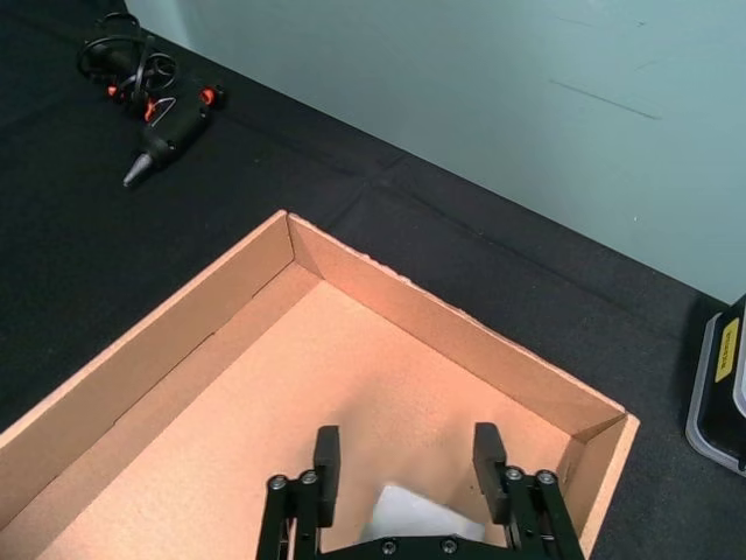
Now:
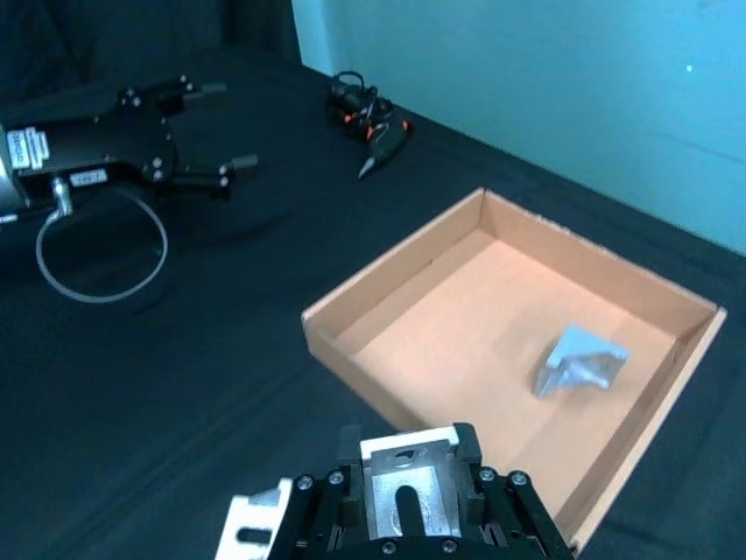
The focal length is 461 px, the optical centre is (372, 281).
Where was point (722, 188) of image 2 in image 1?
[631, 151]
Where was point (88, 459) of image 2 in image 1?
out of view
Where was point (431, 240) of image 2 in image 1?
[199, 307]
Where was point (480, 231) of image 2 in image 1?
[297, 268]
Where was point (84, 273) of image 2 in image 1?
out of view
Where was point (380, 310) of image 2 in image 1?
[110, 442]
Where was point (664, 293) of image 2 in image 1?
[552, 379]
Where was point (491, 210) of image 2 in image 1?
[304, 240]
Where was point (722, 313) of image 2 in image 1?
[634, 419]
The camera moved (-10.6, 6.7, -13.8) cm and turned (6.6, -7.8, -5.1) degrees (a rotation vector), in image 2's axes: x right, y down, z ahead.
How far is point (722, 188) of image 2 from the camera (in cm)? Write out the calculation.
In image 1: (631, 151)
Lens distortion: small
With the camera's turn undone = (631, 151) rotated by (-6.6, 7.8, 5.1) degrees = (723, 225)
Disparity in y = 225 - 188 = 37 px
Pixels from centre = 225 - 281 = -56 px
Depth = (focal length · move down - pixels from centre · move ahead) / disparity = (461 · 6.7 - (-56) · (-13.8)) / 37 = (3088.7 - 772.8) / 37 = 2315.9 / 37 = 62.6 cm
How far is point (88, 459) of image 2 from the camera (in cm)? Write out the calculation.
In image 1: out of view, so can't triangulate
Depth ≈ 27.8 cm
